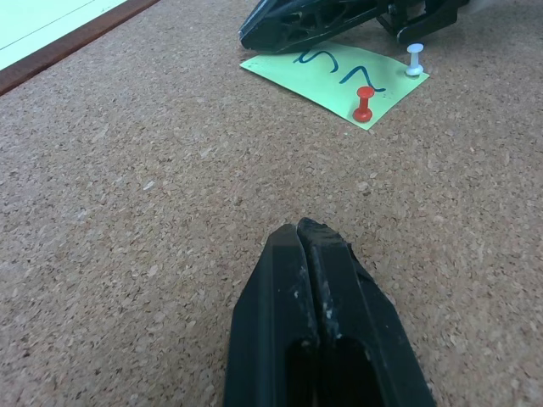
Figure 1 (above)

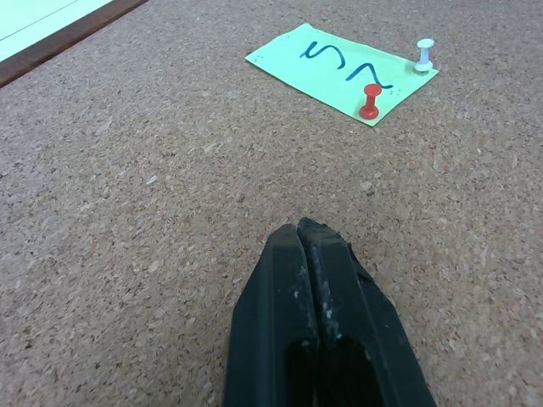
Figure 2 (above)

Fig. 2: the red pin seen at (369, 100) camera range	13 cm
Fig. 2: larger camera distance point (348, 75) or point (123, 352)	Point (348, 75)
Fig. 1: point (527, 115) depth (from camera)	14 cm
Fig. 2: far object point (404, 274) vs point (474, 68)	Point (474, 68)
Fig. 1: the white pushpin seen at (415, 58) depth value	15 cm
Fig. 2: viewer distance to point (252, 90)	15 cm
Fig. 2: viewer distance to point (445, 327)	9 cm
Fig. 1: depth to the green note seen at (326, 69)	17 cm
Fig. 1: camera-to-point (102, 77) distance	17 cm
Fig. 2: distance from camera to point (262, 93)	15 cm
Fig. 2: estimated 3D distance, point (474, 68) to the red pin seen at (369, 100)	7 cm
